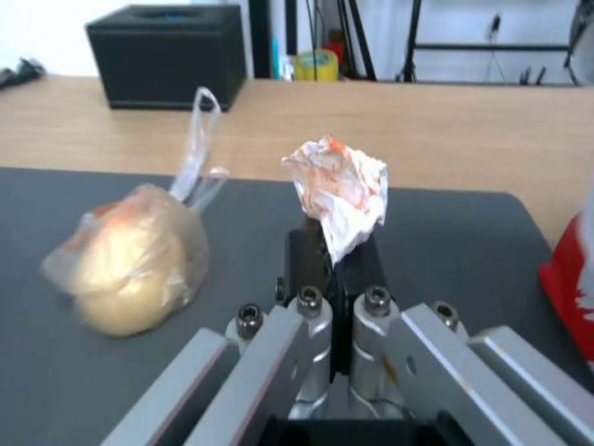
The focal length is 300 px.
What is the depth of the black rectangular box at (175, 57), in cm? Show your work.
Physical span: about 22.1 cm
Opposite edges: (94, 59), (244, 57)
Apparent span = sqrt((244 - 94)^2 + (59 - 57)^2) = 150 px
Depth = focal length * physical span / apparent span = 300 * 22.1 / 150 = 44.2 cm
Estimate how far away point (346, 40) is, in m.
2.49
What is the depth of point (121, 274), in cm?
19.2
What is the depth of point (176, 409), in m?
0.06
